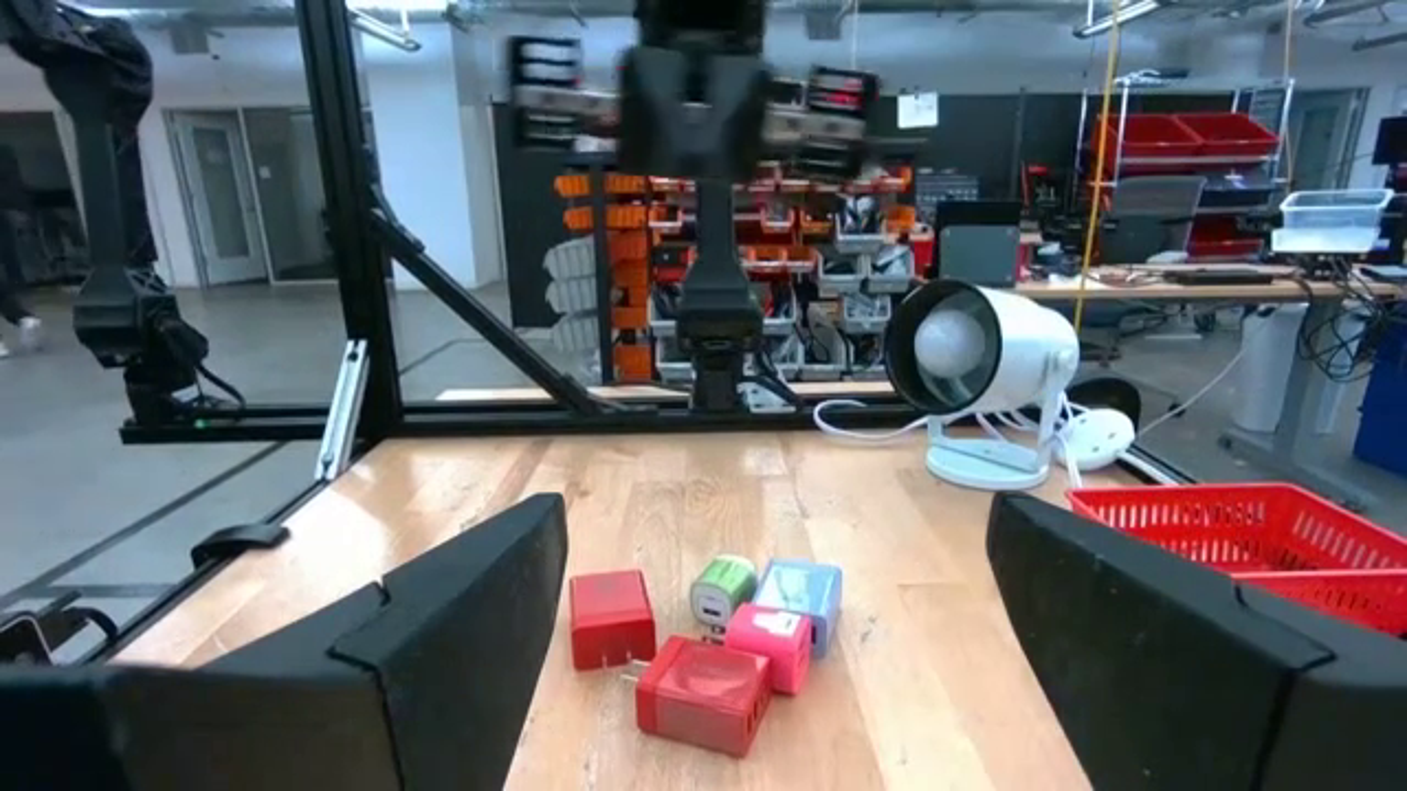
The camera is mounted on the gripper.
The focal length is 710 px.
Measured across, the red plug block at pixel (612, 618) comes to 4.2cm.
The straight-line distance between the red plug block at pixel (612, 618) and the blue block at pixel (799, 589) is 10.6cm.
